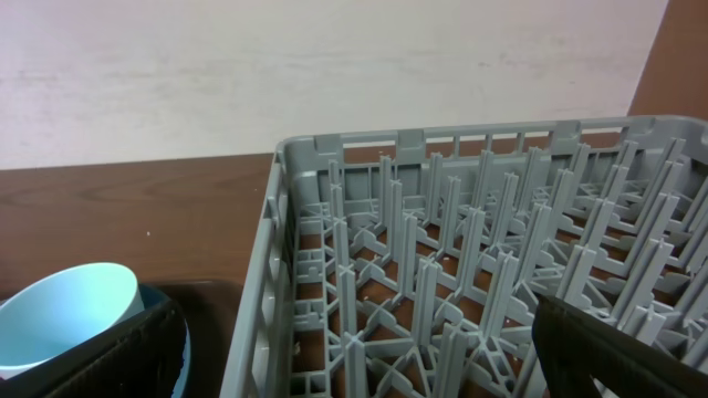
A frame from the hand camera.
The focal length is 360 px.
the grey rack at [464, 243] distance along gripper axis	196 mm.
the grey rack at [464, 243] sideways distance from gripper	Right: 97 mm.
tool tip to the pale blue cup at [65, 315]	231 mm.
